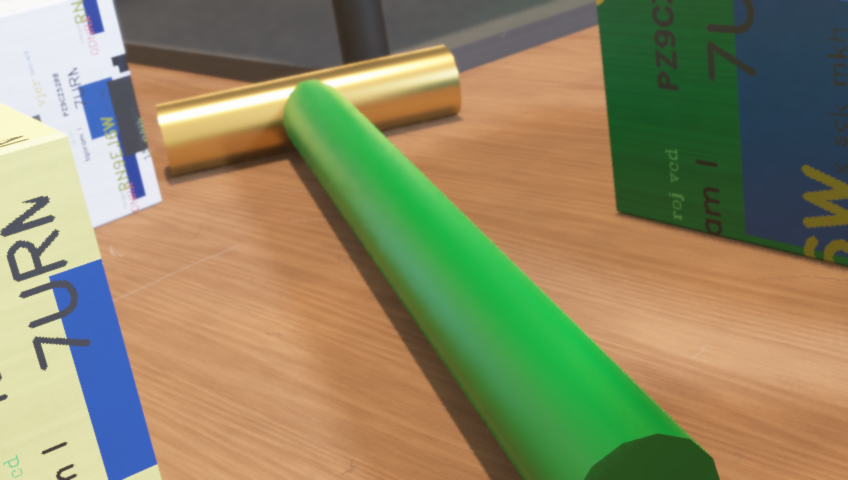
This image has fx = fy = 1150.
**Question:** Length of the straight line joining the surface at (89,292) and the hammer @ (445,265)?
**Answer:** 82 mm

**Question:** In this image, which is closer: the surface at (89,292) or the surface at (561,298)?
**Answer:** the surface at (89,292)

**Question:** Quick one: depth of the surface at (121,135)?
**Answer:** 381 mm

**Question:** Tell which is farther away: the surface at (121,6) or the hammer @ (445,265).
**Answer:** the surface at (121,6)

